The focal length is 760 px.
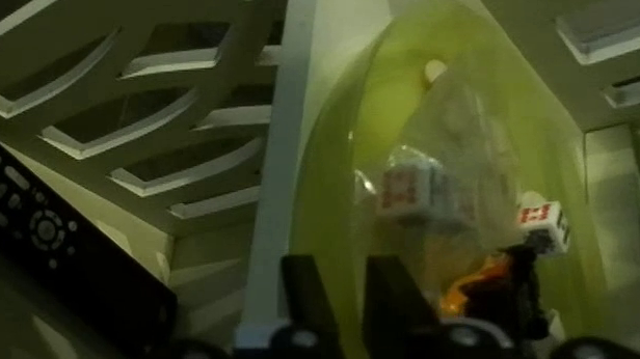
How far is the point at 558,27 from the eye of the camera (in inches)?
13.39

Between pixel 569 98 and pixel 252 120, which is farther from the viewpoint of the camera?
pixel 252 120

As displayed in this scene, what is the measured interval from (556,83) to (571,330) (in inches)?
5.47

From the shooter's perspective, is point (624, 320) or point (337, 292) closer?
point (337, 292)

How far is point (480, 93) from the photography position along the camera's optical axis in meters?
0.25

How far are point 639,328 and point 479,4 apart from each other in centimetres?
15.3

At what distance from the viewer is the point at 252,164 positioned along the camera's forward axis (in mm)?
464

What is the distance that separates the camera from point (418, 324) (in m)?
0.14

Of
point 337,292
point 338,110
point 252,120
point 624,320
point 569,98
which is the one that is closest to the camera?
point 337,292

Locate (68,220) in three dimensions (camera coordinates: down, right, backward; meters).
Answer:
(0.026, -0.158, -0.462)

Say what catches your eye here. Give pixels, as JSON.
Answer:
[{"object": "yellow plate", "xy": [541, 138]}]

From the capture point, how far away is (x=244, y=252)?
1.722 ft

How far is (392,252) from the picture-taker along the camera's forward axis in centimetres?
19.9

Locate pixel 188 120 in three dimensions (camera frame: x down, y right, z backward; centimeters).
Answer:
(-3.3, -7.5, -42.9)

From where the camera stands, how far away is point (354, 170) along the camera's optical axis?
19.4 centimetres

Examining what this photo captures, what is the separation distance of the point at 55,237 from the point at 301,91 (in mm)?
293

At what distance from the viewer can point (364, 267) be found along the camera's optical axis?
0.616ft

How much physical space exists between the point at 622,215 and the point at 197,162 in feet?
0.84
